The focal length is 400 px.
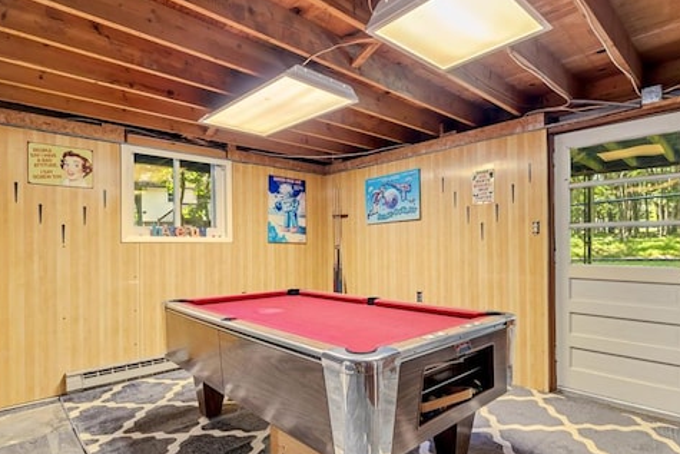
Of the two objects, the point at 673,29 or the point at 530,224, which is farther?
the point at 530,224

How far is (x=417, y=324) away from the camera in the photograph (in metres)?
2.16

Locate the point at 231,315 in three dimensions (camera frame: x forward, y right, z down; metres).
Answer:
(2.47, -0.65, 0.55)

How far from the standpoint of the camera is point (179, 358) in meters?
2.66

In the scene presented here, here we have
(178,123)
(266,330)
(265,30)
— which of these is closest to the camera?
(266,330)

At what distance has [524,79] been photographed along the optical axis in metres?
3.07

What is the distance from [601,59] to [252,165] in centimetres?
350

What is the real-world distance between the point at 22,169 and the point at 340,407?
3.42 metres

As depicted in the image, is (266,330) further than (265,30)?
No

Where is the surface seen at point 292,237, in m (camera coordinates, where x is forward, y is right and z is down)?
(5.08, -0.57, 0.14)

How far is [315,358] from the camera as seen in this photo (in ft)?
5.01

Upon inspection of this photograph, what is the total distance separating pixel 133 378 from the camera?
378cm

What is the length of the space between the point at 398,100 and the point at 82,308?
10.8 ft

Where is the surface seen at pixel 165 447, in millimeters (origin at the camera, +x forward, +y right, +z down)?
(2472, -1056, 1350)

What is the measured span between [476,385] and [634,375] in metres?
1.78

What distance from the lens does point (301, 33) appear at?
2.35m

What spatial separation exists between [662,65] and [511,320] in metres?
2.27

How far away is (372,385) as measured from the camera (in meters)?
1.38

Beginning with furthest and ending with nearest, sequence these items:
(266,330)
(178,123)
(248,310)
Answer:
(178,123)
(248,310)
(266,330)

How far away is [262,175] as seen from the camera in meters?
4.84

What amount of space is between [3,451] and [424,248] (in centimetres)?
354

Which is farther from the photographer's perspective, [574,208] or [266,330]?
[574,208]

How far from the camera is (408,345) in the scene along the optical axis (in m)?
1.55
